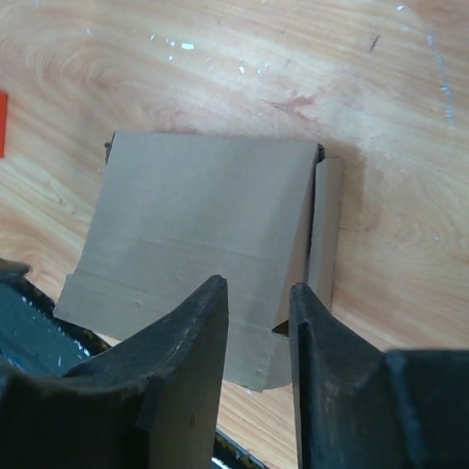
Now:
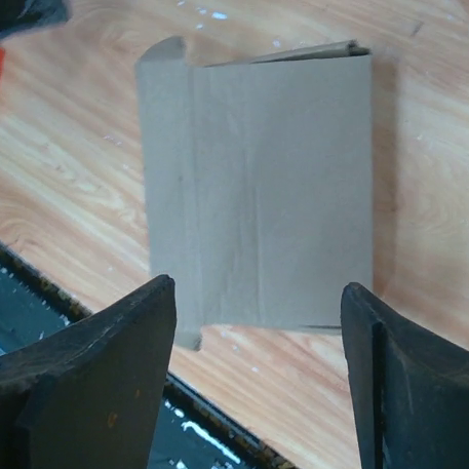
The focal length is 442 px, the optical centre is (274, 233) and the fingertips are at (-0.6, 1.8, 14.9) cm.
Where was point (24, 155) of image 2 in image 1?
[31, 191]
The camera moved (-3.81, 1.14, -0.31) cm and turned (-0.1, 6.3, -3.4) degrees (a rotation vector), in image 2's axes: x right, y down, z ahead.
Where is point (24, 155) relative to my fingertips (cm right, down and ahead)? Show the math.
Match in image 1: (31, 191)
Lens distortion: small
With the camera's turn undone = (31, 191) rotated by (0.1, -6.3, 3.4) degrees = (-33, 170)
Shift in x = -33 - 24 = -57 px
Pixels from centre = -33 - 274 = -307 px
Depth = (focal length * move right - pixels from centre * move ahead) / shift = (442 * (-3.81) - (-307) * (-0.31)) / (-57) = (-1684.02 - 95.17) / (-57) = -1779.19 / (-57) = 31.2 cm
Right of the camera ≈ -17.9 cm
Down from the camera ≈ -5.6 cm
From the fingertips = (right, down, depth) - fingertips = (-17.9, -5.6, 31.2) - (-0.6, 1.8, 14.9) = (-17.3, -7.4, 16.3) cm
Between the fingers? no
